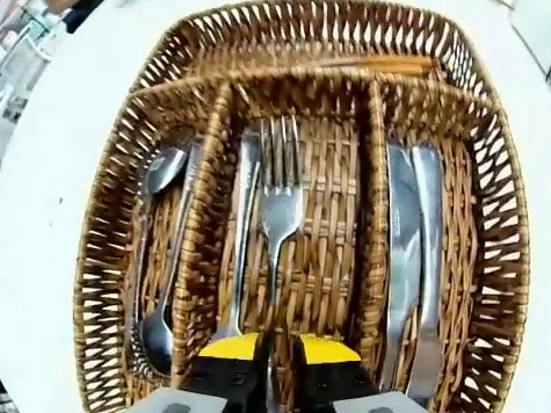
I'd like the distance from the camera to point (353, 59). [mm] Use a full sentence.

Point (353, 59) has a depth from the camera of 163 millimetres.

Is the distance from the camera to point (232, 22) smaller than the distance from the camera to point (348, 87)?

no

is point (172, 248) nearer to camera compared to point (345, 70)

no

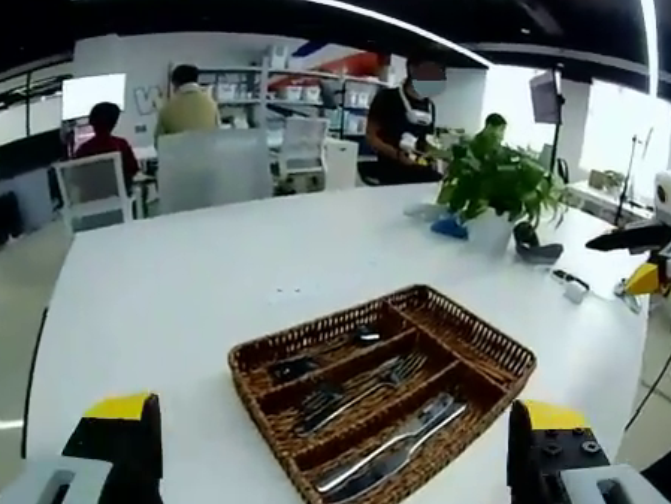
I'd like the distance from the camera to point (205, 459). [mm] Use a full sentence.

Point (205, 459) has a depth from the camera of 265 millimetres.

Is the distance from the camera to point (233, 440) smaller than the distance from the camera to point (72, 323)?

yes

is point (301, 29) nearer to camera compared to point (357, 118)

yes

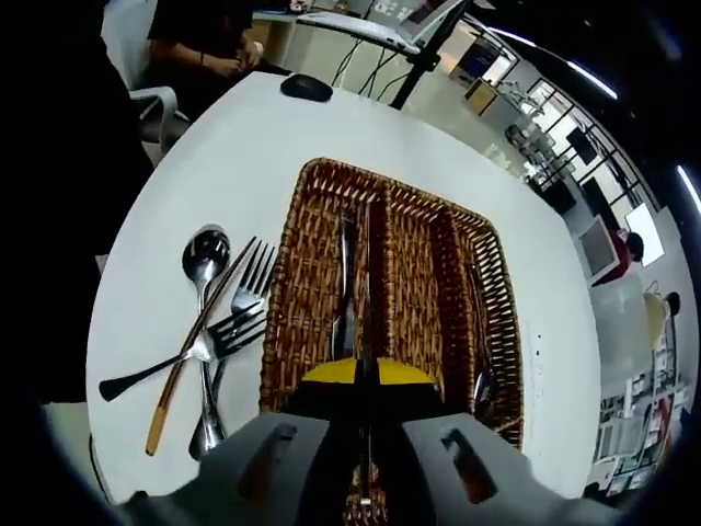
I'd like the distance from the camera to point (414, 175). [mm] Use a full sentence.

Point (414, 175) has a depth from the camera of 342 millimetres.

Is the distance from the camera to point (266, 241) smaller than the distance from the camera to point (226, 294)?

no

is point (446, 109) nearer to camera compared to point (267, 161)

no

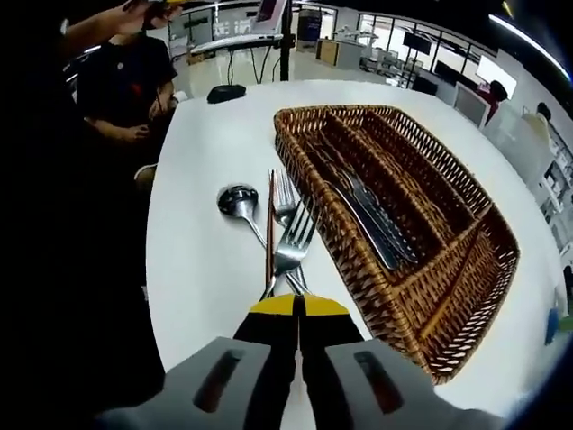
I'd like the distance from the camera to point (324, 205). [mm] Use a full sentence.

Point (324, 205) has a depth from the camera of 161 millimetres.

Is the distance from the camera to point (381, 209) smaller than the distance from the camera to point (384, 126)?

yes

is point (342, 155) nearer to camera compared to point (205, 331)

no

